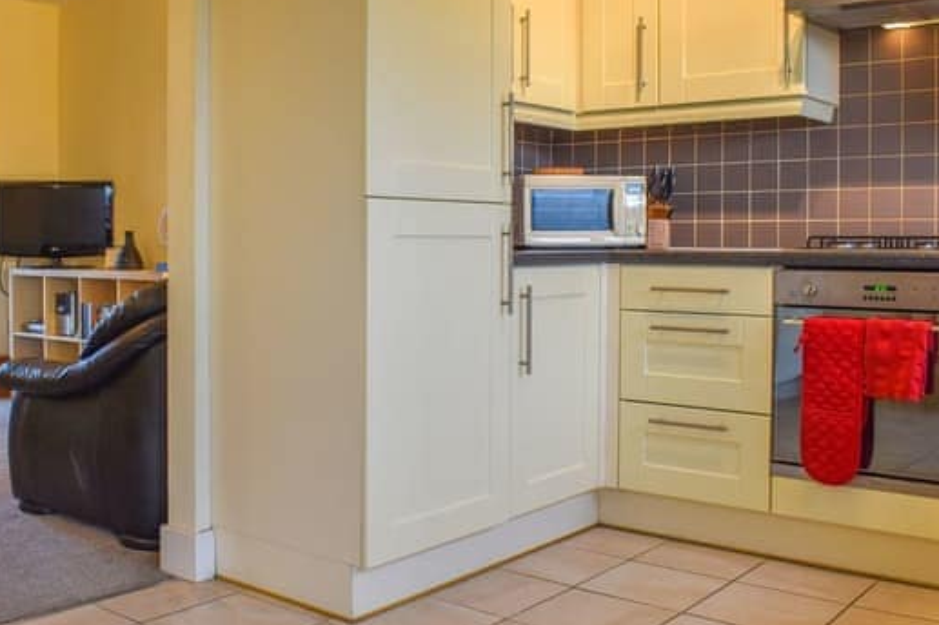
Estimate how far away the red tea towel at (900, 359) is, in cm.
293.0
